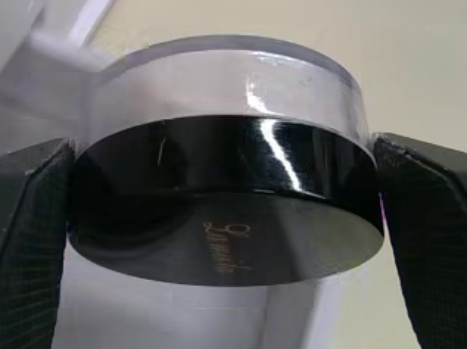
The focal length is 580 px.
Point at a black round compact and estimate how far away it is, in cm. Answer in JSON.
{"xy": [226, 165], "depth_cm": 7.9}
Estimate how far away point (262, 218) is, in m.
0.084
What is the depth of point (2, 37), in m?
0.120
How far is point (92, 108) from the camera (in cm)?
9.8
